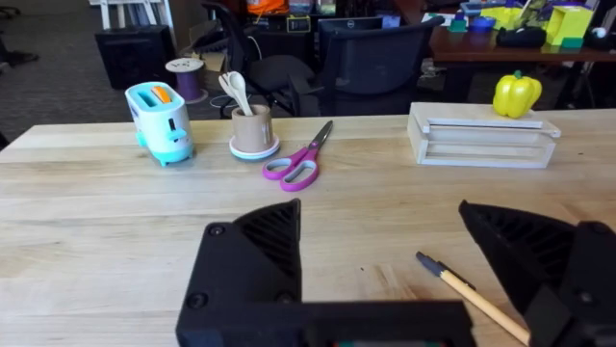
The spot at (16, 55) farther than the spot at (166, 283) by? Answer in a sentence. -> The spot at (16, 55) is more remote from the camera than the spot at (166, 283) by 3.2 metres.
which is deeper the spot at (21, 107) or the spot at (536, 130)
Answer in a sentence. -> From the camera's viewpoint, the farther of the spot at (21, 107) and the spot at (536, 130) is the spot at (21, 107).
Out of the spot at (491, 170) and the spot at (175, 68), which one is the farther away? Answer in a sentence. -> Between the spot at (491, 170) and the spot at (175, 68), the more distant from the lens is the spot at (175, 68).
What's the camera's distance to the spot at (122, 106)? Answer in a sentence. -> In this image, the depth of the spot at (122, 106) is roughly 2.7 metres.
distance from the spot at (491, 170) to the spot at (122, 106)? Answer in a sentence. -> Going straight from the spot at (491, 170) to the spot at (122, 106) covers 2.8 metres.
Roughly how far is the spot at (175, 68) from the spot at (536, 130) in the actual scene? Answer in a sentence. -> A string stretched from the spot at (175, 68) to the spot at (536, 130) would measure 2.6 metres.
